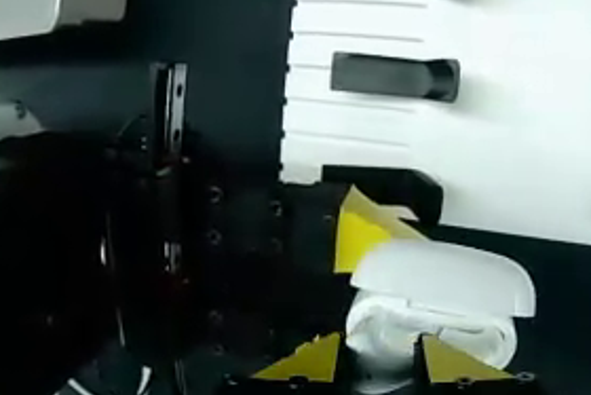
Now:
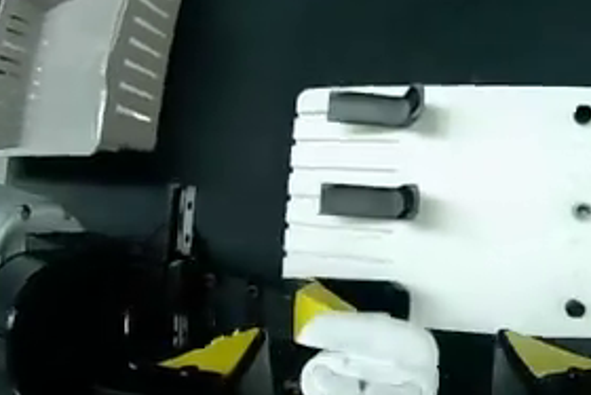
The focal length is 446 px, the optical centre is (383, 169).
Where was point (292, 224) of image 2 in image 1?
[292, 100]
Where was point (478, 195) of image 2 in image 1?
[520, 78]
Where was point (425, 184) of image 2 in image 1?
[464, 61]
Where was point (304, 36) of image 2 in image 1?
out of view
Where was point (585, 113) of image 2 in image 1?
out of view
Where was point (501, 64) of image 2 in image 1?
out of view
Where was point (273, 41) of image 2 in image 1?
out of view
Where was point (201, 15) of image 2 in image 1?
out of view
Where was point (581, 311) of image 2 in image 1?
out of view
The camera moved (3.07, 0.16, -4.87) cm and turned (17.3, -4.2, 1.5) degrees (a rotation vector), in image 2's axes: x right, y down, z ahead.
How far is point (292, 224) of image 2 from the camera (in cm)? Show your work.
Same point in image 1: (292, 100)
Lens distortion: small
Without the rotation = (292, 100) rotated by (-17.3, 4.2, -1.5) degrees = (326, 238)
Parallax in x = 326 - 292 = 34 px
Pixels from centre = 326 - 383 = -57 px
Depth = (focal length × move right - pixels from centre × move ahead) / parallax = (446 × 3.07 - (-57) × (-4.87)) / 34 = (1369.22 - 277.59) / 34 = 1091.63 / 34 = 32.1 cm
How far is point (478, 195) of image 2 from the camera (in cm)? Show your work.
Same point in image 1: (520, 78)
Lens distortion: too large to triangulate
Depth by eye ≈ 27.7 cm
